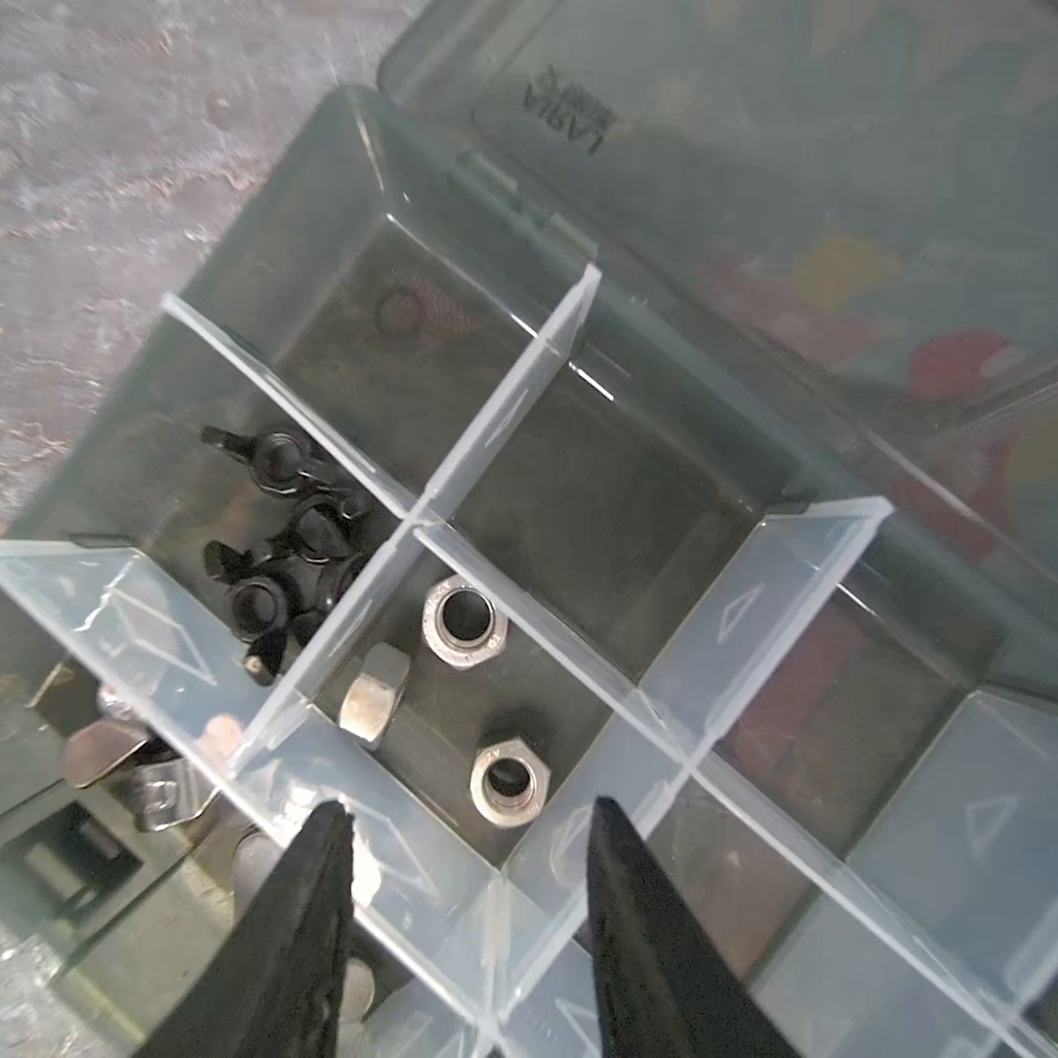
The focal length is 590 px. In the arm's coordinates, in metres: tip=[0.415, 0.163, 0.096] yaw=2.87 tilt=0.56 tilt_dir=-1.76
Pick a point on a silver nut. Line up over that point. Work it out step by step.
Silver nut: at (463, 622)
Spot straight below the gripper: (487, 724)
Error right in the picture ≈ -0.008 m
Error up in the picture ≈ 0.028 m
Picture right, in the arm's axes = (cos(yaw), sin(yaw)) = (cos(2.87), sin(2.87)) = (-0.963, 0.268)
Picture up, in the arm's axes = (-sin(yaw), cos(yaw)) = (-0.268, -0.963)
Move = error right × picture right + error up × picture up = -0.008 × (-0.963, 0.268) + 0.028 × (-0.268, -0.963) = (0.000, -0.029) m
Target = tip + move = (0.415, 0.163) + (0.000, -0.029) = (0.415, 0.134) m
Distance to move = √(0.000² + (-0.029)²) = 0.029 m
Lined up to begin with (within 0.02 m)? 0.029 ≥ 0.02, so no
